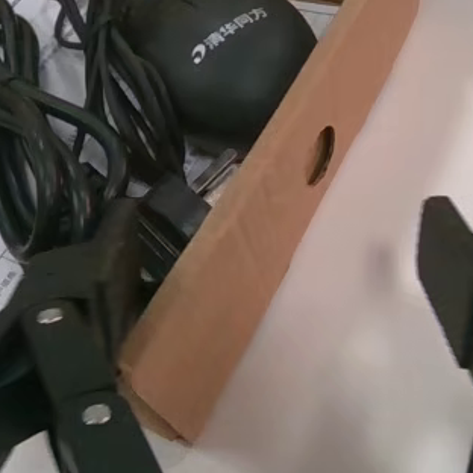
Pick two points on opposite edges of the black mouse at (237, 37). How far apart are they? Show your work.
Actual size ≈ 5.1 cm
Edge pixels: (165, 82), (292, 5)
Apparent size = √((292 − 165)² + (82 − 5)²) = 149 px
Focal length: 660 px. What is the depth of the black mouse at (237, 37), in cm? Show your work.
Depth = focal length × actual size ÷ apparent size = 660 × 5.1 ÷ 149 = 22.6 cm
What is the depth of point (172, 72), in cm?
21.4
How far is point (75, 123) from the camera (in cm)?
21.3
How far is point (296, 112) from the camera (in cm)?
16.5
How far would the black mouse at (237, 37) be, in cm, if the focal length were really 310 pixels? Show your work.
Depth = focal length × actual size ÷ apparent size = 310 × 5.1 ÷ 149 = 10.6 cm
